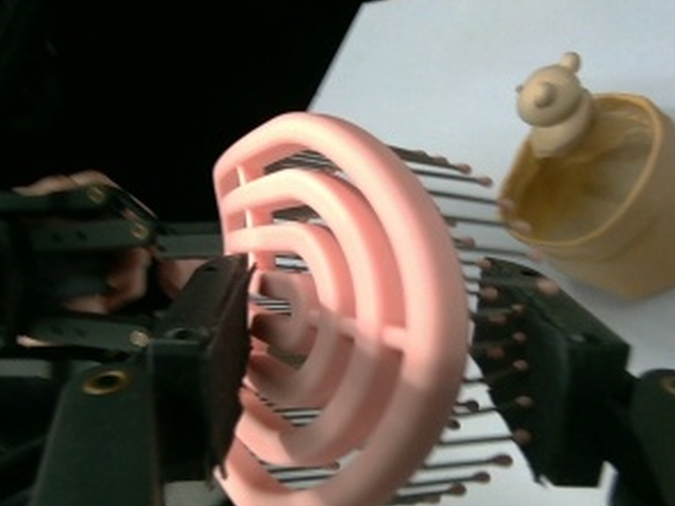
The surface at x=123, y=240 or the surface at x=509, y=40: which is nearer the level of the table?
The surface at x=509, y=40
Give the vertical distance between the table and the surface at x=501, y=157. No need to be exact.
0 cm
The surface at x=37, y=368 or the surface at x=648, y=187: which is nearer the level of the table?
The surface at x=648, y=187
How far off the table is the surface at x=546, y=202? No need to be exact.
5 cm
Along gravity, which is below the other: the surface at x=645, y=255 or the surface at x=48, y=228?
The surface at x=645, y=255
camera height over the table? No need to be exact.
27 cm
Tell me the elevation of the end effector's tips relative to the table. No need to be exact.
20 cm
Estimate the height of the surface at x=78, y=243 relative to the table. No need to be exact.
23 cm
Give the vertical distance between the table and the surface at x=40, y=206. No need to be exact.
24 cm
